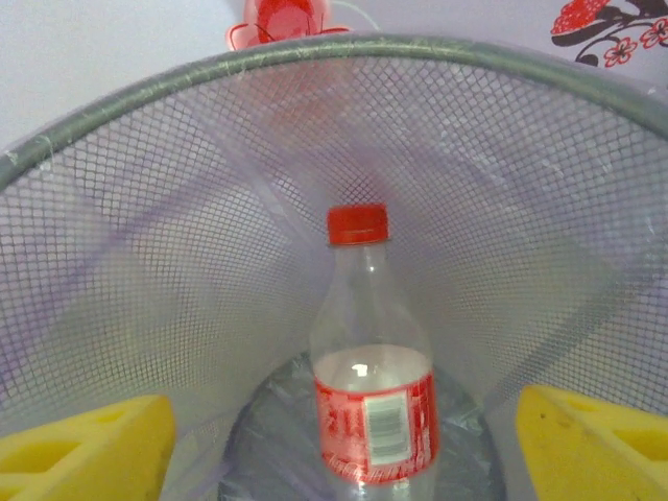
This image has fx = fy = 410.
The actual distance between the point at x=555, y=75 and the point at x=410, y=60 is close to 47mm.
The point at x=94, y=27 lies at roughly 198mm from the camera.
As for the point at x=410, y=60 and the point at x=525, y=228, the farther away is the point at x=525, y=228.
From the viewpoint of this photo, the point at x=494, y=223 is 182mm away.
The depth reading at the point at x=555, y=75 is 128mm.
